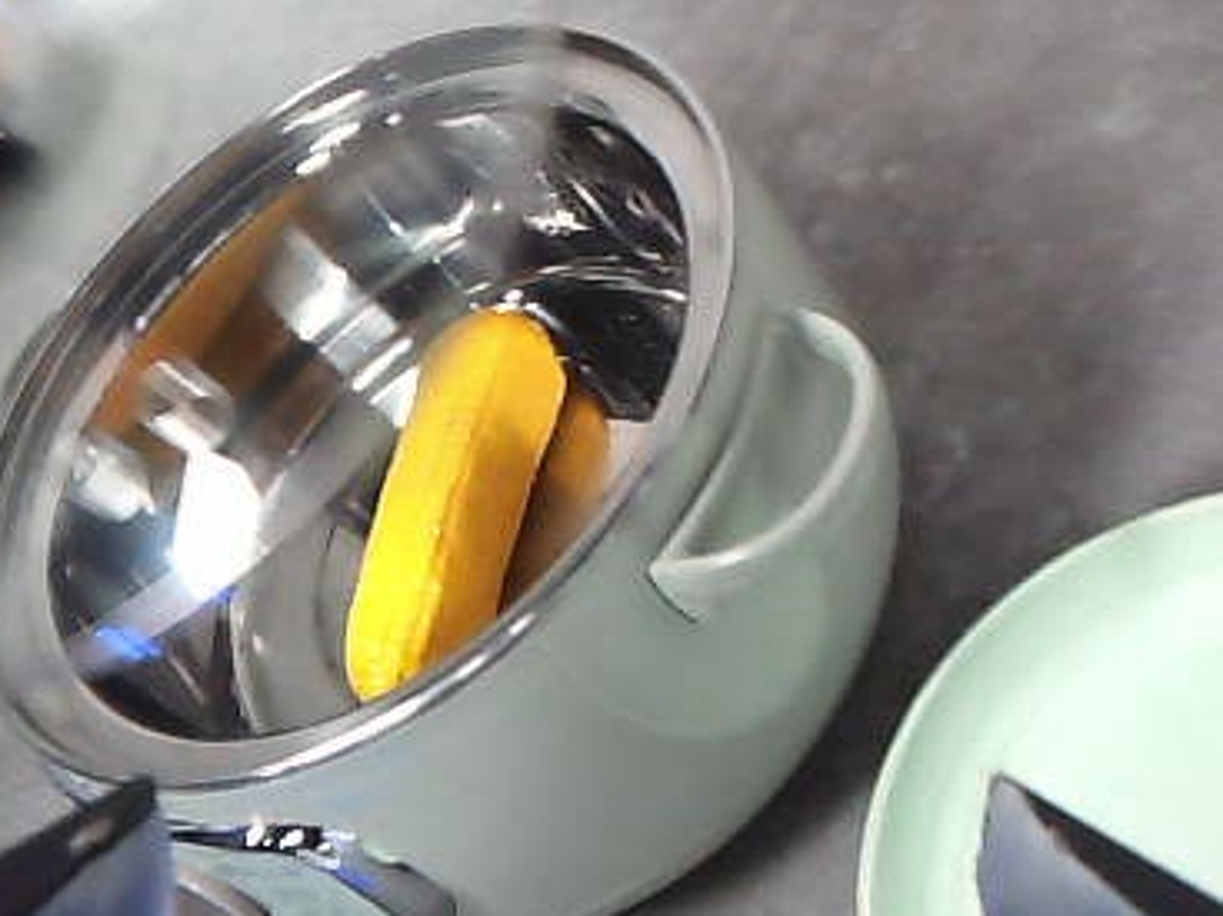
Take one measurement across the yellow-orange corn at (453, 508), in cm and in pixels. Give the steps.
True span ≈ 4.1 cm
Opposite edges: (386, 487), (522, 531)
Span in pixels = √((522 - 386)² + (531 - 487)²) = 143 px
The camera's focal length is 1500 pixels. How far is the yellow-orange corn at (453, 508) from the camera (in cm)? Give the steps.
Depth = focal length · true span / span in pixels = 1500 · 4.1 / 143 = 43.0 cm
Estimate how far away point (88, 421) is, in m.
0.45
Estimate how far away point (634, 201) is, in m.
0.45
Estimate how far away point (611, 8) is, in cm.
66.1
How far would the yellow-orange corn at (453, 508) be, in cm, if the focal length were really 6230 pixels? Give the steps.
Depth = focal length · true span / span in pixels = 6230 · 4.1 / 143 = 178.6 cm
